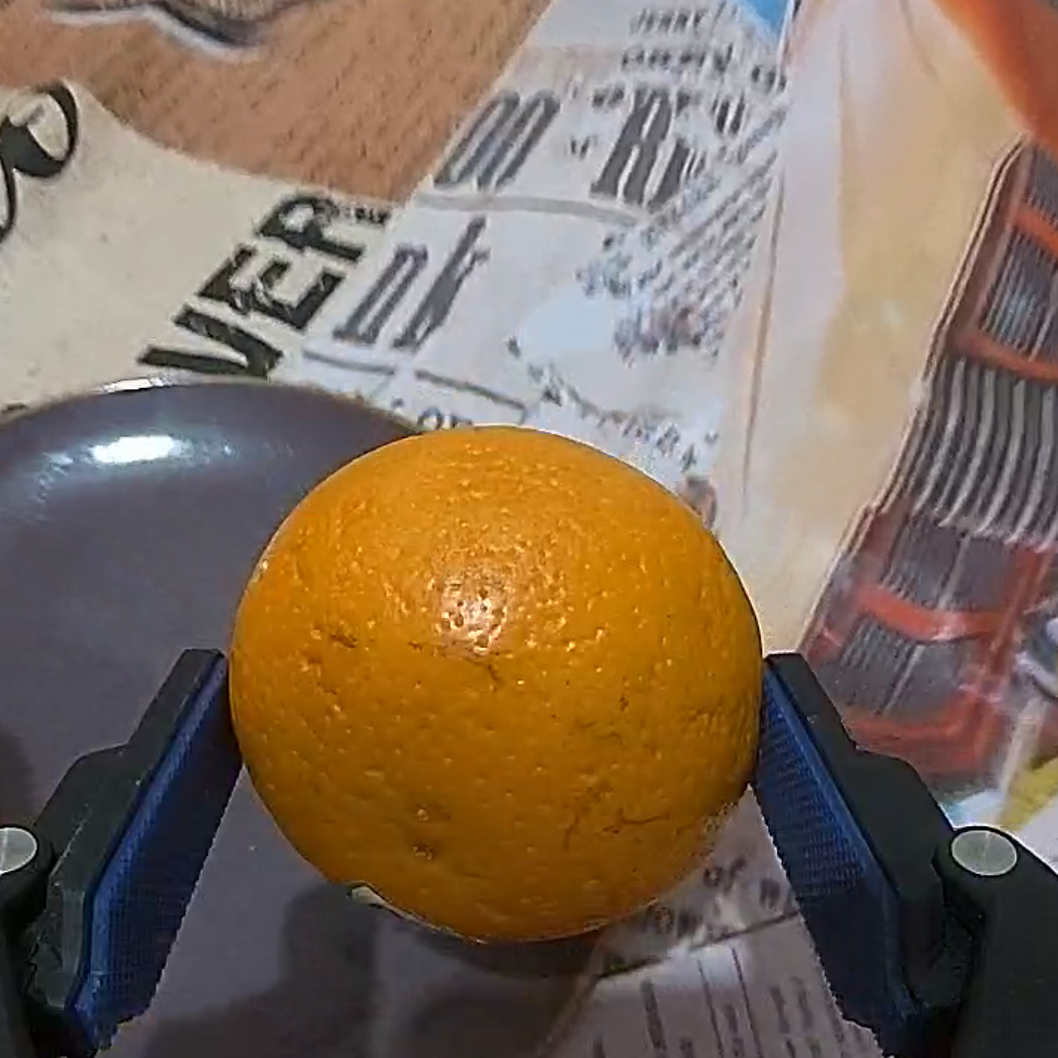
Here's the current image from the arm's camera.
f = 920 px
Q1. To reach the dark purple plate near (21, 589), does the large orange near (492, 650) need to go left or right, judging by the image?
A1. Left.

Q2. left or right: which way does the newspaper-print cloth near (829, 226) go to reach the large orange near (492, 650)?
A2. Left.

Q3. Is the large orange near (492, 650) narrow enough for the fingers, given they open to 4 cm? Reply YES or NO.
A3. NO.

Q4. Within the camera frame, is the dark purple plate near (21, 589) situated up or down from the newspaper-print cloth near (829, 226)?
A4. Down.

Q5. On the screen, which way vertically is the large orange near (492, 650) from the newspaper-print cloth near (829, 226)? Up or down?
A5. Down.

